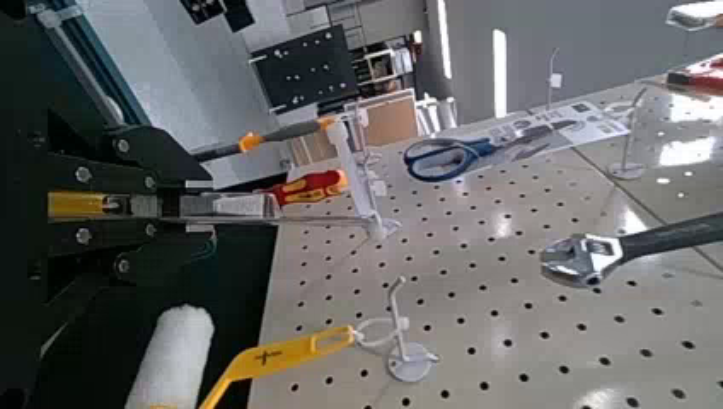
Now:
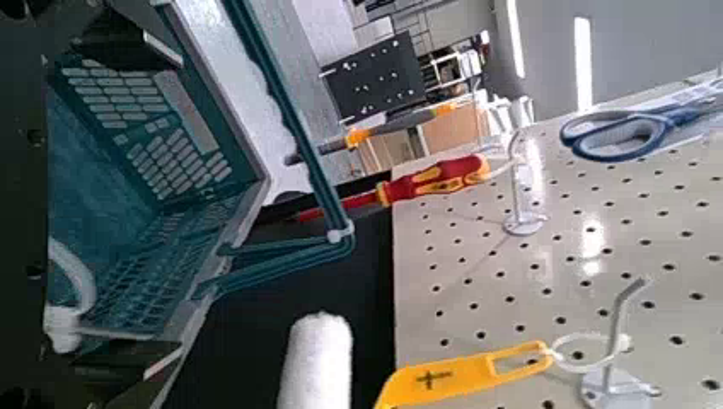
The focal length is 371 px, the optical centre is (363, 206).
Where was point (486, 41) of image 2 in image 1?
[419, 41]
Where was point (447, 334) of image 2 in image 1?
[303, 321]
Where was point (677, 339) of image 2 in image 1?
[461, 320]
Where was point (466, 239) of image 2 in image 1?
[335, 240]
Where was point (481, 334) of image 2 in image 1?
[329, 321]
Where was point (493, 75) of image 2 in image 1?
[424, 75]
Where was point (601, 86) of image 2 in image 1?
[513, 97]
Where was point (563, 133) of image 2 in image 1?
[406, 154]
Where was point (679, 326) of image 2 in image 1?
[465, 310]
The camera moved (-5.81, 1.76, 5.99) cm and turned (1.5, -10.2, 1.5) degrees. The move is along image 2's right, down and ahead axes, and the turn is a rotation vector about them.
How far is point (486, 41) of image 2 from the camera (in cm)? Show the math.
Match in image 1: (419, 41)
Lens distortion: small
Corrected for the turn = (419, 41) rotated by (-1.5, 10.2, -1.5) degrees = (484, 43)
Disparity in x = 484 - 486 = -2 px, too small to triangulate
Depth by eye ≈ 621.2 cm
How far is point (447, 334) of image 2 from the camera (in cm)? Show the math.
Match in image 1: (303, 321)
Lens distortion: small
Corrected for the turn = (303, 321) rotated by (-1.5, 10.2, -1.5) degrees = (372, 331)
Disparity in x = 372 - 447 = -75 px
Pixels from centre = 372 - 363 = 9 px
Depth = (focal length * move right - pixels from centre * move ahead) / disparity = (371 * (-5.81) - 9 * 5.99) / (-75) = (-2155.51 - 53.91) / (-75) = -2209.42 / (-75) = 29.5 cm
